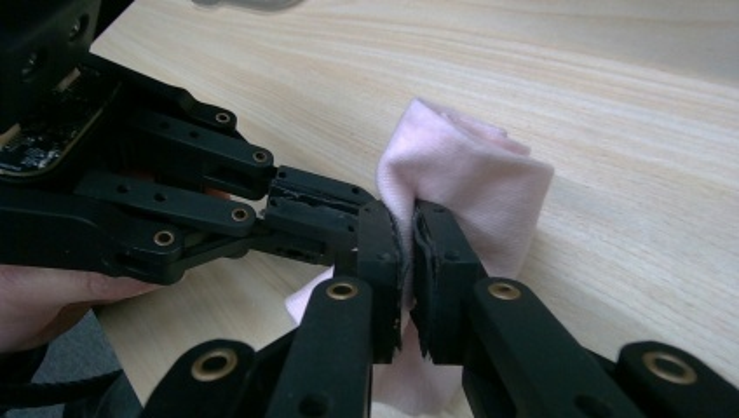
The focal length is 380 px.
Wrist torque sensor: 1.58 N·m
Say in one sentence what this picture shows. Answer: A black gripper is pinching a folded pale pink cloth above a light wood-grain surface, with a second black gripper reaching in from the left.
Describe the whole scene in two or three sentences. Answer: My black gripper jaws come up from the bottom edge and are closed around a pale pink cloth. Another black gripper reaches in from the left, with part of a person's hand visible beneath it. Below them is a light wood-grain surface, and a patch of dark floor shows in the bottom left corner.
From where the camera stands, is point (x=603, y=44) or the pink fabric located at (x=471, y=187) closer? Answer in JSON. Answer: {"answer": "pink fabric located at (x=471, y=187)"}
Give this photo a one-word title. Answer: Grippers
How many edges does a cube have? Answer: Twelve edges
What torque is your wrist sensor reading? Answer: My wrist torque sensor reads 1.58 N·m.
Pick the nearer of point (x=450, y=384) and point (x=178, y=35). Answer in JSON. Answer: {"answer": "point (x=450, y=384)"}
